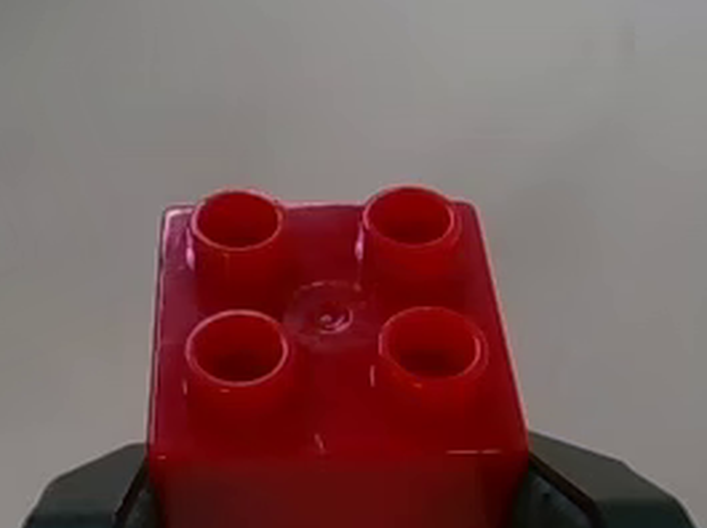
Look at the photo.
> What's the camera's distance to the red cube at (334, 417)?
about 8.8 centimeters
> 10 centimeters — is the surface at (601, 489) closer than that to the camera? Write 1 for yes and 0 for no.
1
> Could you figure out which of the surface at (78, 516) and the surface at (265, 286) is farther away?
the surface at (265, 286)
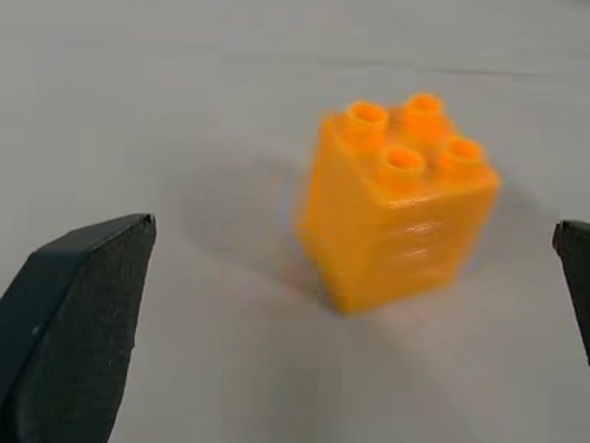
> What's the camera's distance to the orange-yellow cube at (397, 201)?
about 12.8 centimeters
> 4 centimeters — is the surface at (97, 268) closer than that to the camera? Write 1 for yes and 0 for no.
0
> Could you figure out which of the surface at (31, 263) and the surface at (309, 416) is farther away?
the surface at (309, 416)
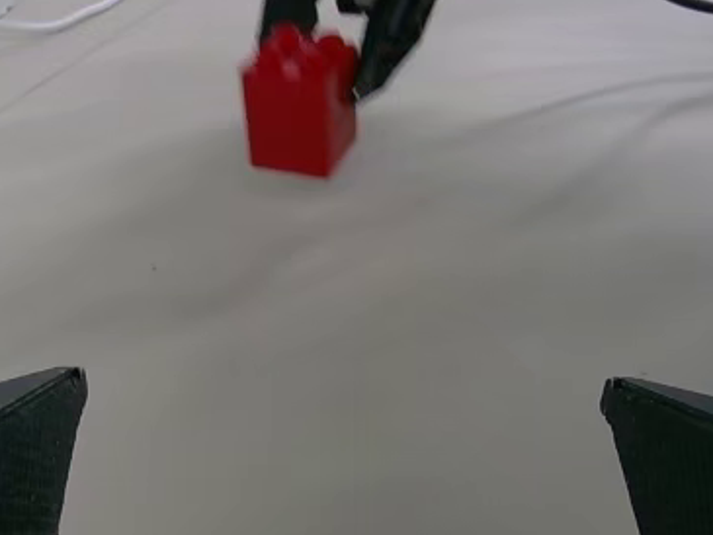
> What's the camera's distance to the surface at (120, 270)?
about 30.2 centimeters
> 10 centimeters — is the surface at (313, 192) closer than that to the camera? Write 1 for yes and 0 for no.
0
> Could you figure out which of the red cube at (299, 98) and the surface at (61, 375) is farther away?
the red cube at (299, 98)
